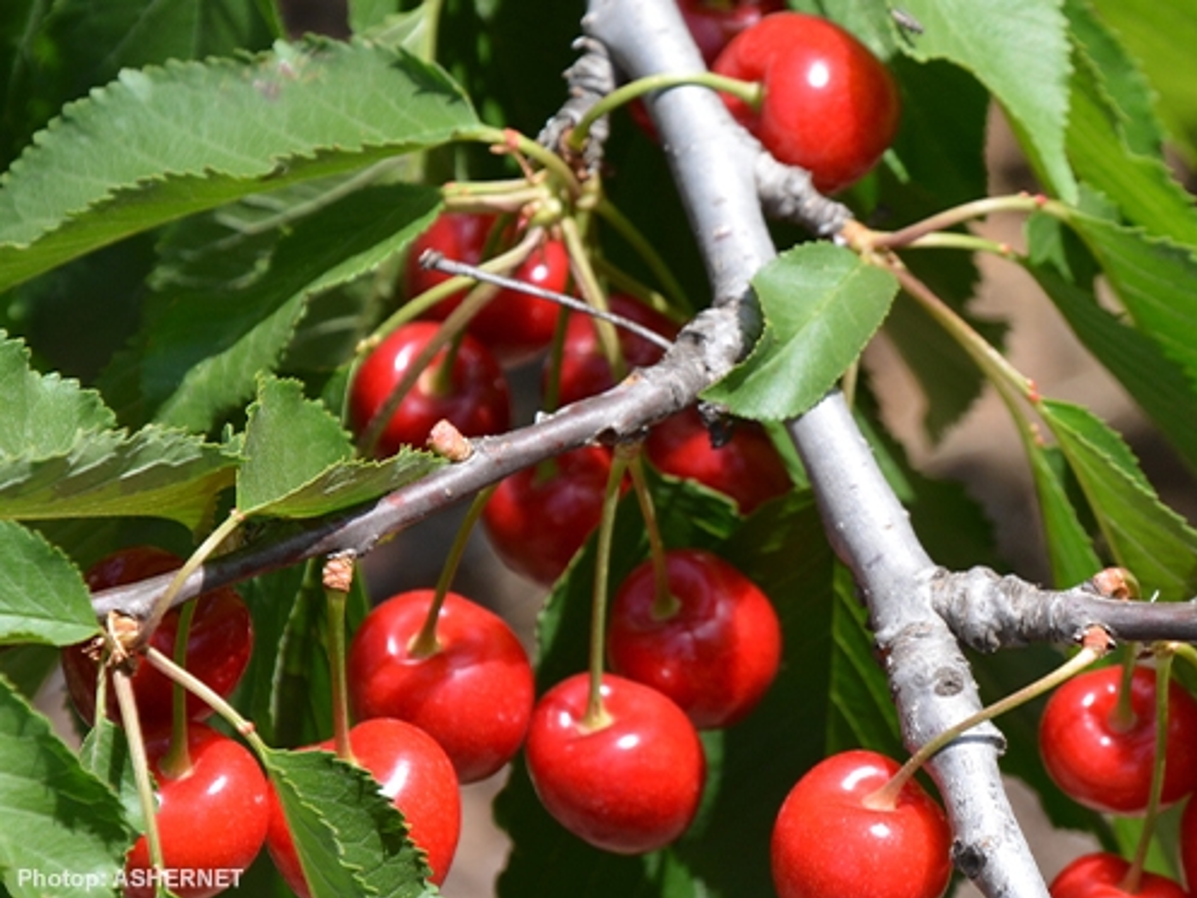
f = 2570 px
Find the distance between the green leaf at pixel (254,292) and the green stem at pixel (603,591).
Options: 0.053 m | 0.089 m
0.053 m
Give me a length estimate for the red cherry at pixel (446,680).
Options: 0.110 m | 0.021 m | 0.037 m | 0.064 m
0.021 m
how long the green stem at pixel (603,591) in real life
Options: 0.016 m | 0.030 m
0.030 m
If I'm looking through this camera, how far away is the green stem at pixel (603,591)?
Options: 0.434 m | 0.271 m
0.271 m
